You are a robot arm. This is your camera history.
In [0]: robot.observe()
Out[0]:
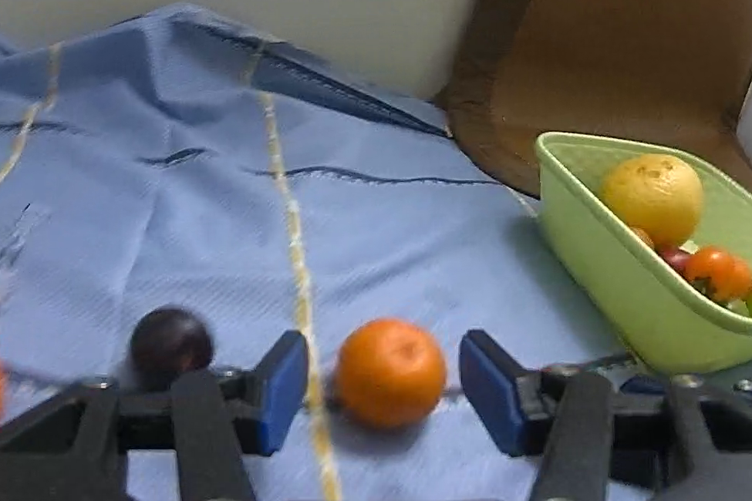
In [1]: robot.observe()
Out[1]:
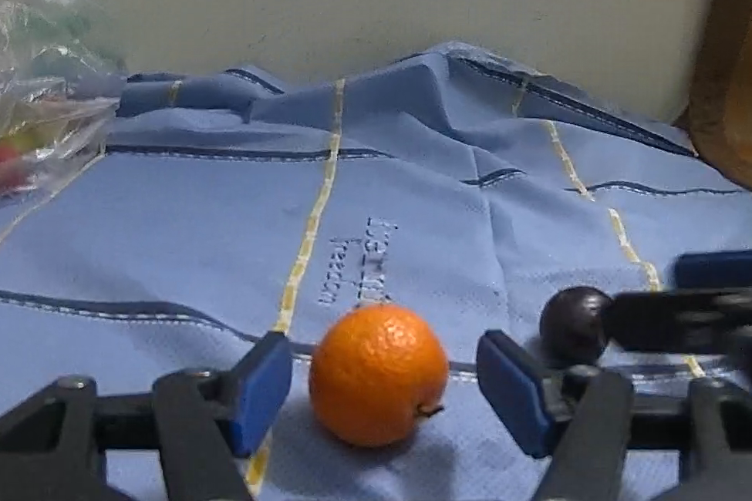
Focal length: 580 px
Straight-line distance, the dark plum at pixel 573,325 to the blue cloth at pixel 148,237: nineteen centimetres.
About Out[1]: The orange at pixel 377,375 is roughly four centimetres across.
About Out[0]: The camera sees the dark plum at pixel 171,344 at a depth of seventeen centimetres.
